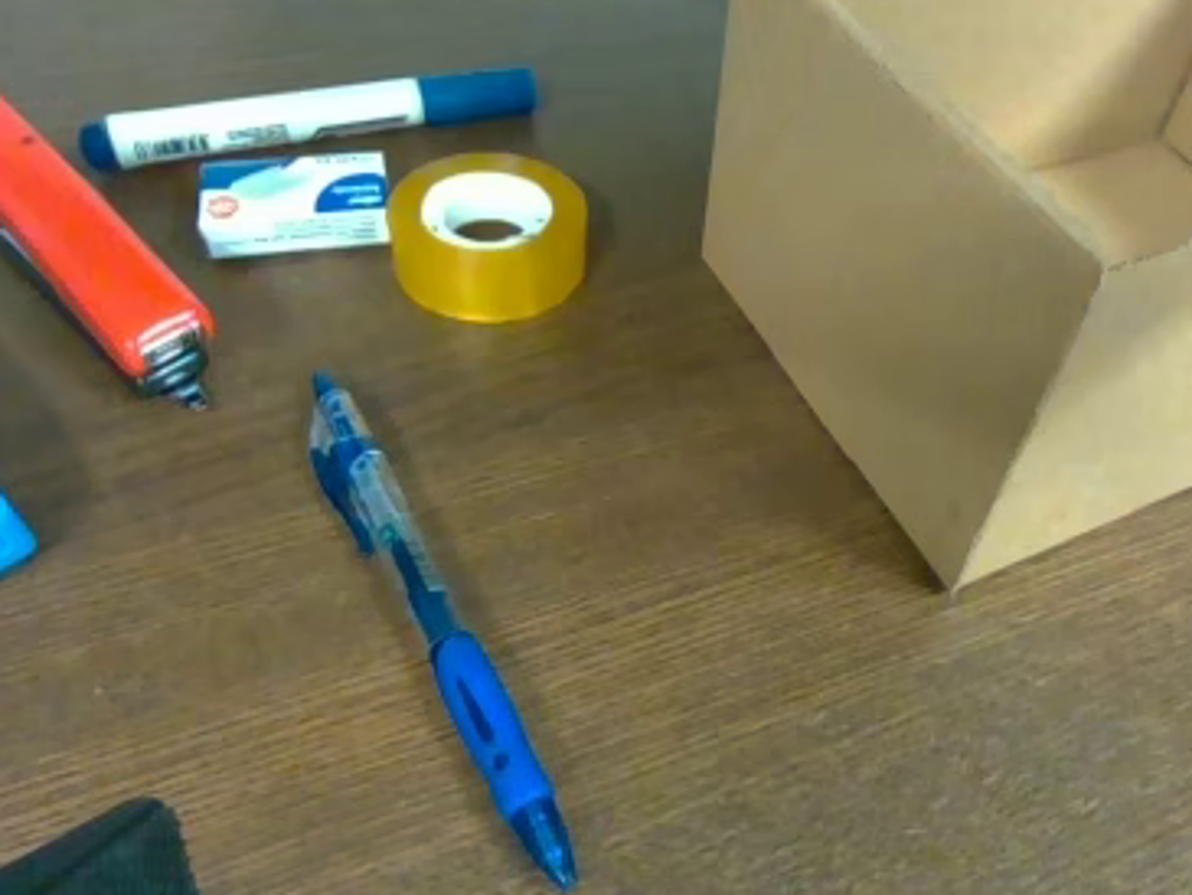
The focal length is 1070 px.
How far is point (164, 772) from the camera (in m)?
0.212
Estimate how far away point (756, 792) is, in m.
0.223
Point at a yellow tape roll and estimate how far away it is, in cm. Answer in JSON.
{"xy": [481, 279], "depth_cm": 29.0}
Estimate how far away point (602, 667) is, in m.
0.237
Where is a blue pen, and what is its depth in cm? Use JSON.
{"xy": [351, 468], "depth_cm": 25.2}
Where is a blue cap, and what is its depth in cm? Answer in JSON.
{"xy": [498, 93], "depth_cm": 35.0}
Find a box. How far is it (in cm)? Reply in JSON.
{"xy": [1170, 148], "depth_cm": 38.8}
